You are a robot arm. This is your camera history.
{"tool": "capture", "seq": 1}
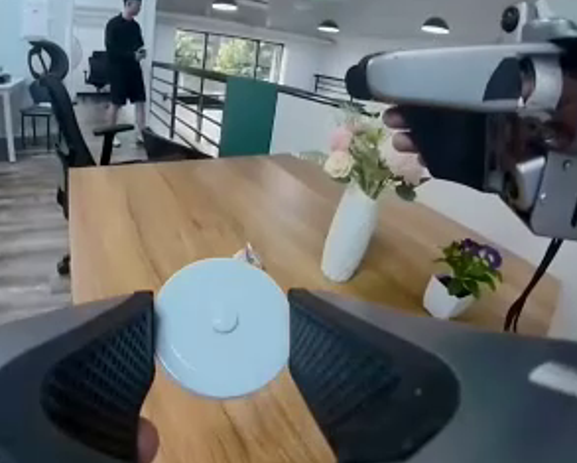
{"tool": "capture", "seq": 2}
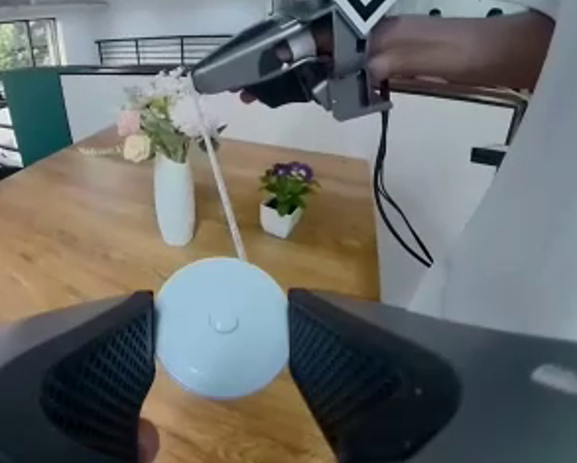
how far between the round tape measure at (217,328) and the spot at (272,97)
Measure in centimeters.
24.8
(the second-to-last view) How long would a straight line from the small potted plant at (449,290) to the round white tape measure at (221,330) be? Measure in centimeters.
50.3
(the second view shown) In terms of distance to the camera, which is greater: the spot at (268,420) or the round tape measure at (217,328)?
spot at (268,420)
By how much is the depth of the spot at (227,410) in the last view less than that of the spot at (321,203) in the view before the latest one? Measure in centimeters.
50.6
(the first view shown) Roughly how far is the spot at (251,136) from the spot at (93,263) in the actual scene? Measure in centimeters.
147.9
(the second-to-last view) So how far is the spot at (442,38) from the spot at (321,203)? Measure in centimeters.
657.0
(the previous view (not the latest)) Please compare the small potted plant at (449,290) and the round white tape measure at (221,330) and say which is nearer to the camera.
round white tape measure
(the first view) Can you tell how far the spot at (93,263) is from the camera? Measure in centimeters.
45.6
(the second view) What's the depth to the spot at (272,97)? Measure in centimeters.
28.1
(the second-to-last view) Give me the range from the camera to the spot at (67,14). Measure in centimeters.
211.2
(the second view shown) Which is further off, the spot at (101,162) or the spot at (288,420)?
spot at (101,162)
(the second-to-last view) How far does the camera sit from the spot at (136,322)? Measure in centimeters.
8.5
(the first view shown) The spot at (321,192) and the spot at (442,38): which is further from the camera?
spot at (442,38)
